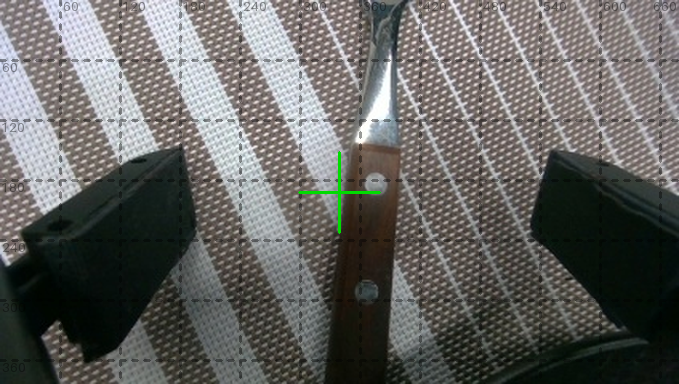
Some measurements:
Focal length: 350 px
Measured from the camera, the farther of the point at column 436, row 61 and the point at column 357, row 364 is the point at column 436, row 61.
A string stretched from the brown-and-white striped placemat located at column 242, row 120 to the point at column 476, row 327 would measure 8.6cm.
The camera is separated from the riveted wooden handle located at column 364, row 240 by 7.8cm.
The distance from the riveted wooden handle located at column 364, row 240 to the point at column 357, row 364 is 2.7cm.
